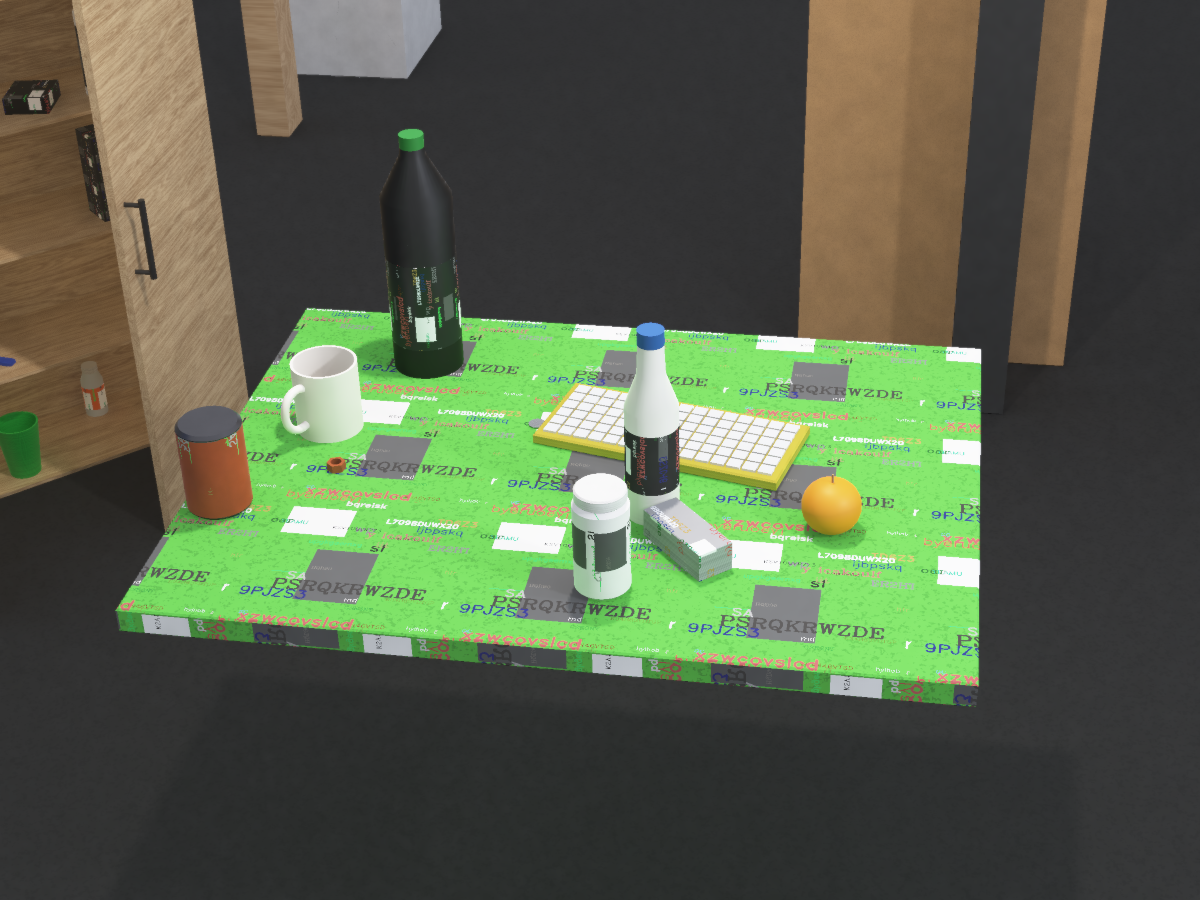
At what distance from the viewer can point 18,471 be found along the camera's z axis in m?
3.532

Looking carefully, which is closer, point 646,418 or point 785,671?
point 785,671

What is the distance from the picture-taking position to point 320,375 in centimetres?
232.5

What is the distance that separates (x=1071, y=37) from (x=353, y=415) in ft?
5.829

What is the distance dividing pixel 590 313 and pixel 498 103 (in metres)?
1.204

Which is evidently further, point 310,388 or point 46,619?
point 46,619

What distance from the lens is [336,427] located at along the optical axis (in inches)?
89.78

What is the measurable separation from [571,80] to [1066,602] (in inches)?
99.08

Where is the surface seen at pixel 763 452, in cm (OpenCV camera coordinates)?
(18.9, 0.3, 221.7)

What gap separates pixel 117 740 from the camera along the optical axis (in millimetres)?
2923

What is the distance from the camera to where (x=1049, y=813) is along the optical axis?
8.986 feet

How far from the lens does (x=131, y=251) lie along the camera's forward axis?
3.123 meters

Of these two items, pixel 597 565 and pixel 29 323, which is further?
pixel 29 323

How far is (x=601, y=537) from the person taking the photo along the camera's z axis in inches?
77.22

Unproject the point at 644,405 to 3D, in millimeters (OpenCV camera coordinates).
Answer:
(47, -47, 2049)

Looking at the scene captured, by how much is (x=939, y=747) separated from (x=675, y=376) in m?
0.817

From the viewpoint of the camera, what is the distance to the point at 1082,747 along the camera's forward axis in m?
2.856
